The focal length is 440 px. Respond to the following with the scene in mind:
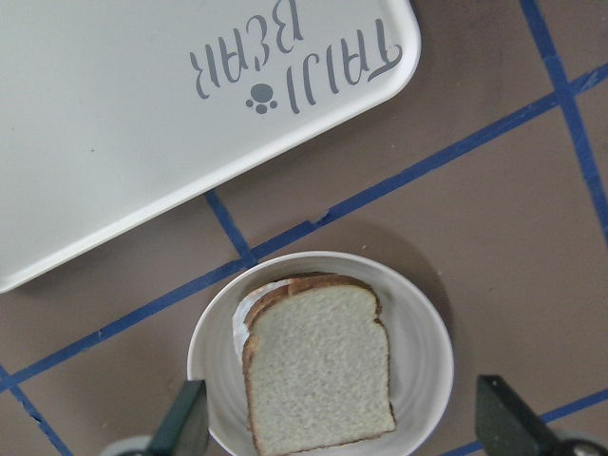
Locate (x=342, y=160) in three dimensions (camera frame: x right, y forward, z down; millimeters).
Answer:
(26, 312, -48)

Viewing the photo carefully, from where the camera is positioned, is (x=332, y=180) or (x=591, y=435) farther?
(x=591, y=435)

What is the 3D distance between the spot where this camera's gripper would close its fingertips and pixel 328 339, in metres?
0.149

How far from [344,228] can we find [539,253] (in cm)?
14.5

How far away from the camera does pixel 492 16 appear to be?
0.924 feet

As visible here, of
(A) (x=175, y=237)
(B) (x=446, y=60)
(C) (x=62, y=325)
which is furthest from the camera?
(C) (x=62, y=325)

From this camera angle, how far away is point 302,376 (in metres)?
0.314

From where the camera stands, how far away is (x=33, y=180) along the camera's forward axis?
324mm

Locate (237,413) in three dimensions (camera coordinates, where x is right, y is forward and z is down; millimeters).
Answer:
(-56, 362, 152)

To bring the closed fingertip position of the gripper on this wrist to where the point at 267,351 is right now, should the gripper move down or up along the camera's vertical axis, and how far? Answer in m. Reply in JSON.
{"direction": "down", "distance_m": 0.027}

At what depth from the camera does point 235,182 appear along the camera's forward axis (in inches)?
12.61

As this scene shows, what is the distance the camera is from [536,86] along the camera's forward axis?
293 mm

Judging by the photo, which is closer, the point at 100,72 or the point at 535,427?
the point at 535,427

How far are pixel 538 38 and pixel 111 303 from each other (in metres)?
0.362

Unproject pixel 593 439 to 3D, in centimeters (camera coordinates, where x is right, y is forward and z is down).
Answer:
(24.3, 37.0, 17.9)

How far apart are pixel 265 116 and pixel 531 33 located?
0.594 feet

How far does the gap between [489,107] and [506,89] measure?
0.015 meters

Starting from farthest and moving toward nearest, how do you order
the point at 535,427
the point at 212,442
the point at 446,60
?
the point at 212,442, the point at 446,60, the point at 535,427

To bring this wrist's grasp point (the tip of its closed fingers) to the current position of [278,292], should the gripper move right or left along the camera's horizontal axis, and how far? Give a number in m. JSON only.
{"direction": "left", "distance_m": 0.030}

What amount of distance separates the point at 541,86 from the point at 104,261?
1.110 feet

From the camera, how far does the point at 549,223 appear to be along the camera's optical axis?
319 mm

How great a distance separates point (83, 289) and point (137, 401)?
0.109m

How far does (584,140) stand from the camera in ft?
0.988

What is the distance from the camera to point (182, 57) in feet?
0.969

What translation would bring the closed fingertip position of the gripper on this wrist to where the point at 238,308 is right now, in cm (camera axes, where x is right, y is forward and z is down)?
(-6.1, 16.4, 0.1)

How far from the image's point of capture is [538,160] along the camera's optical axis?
30.6 cm

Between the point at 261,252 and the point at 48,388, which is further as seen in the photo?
the point at 48,388
